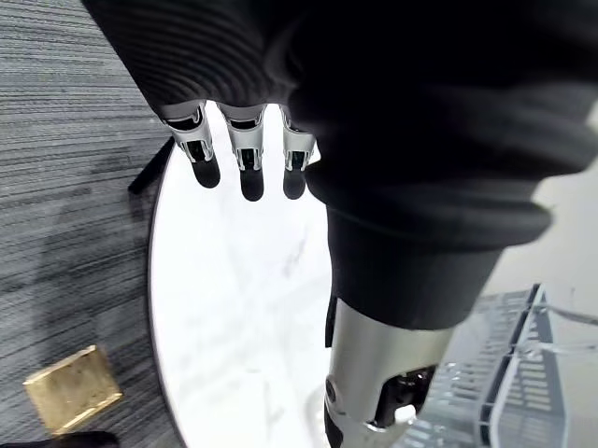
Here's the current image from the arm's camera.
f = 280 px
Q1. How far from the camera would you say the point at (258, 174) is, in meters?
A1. Approximately 0.193 m.

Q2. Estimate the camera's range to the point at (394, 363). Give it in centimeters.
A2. Roughly 6.4 cm from the viewpoint.

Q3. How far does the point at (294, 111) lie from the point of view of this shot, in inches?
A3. The depth is 2.7 in.

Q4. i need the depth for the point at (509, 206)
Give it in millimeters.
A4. I'd estimate 53 mm.

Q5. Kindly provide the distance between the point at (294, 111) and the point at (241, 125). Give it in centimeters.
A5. Estimated: 8.4 cm.

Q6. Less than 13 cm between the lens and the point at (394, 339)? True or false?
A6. True.

